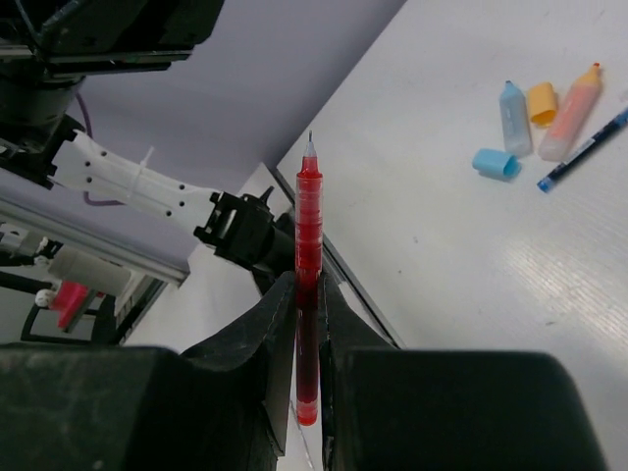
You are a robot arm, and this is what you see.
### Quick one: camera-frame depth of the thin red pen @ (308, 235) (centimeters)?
The camera is 13.6 centimeters from the thin red pen @ (308, 235).

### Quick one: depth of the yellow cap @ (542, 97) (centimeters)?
The camera is 37.7 centimeters from the yellow cap @ (542, 97).

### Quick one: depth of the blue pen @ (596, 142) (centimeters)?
The camera is 33.2 centimeters from the blue pen @ (596, 142).

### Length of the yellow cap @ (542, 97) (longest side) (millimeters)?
Around 45 millimeters, longest side.

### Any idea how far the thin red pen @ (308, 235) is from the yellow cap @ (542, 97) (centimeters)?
Roughly 35.4 centimeters in a straight line.

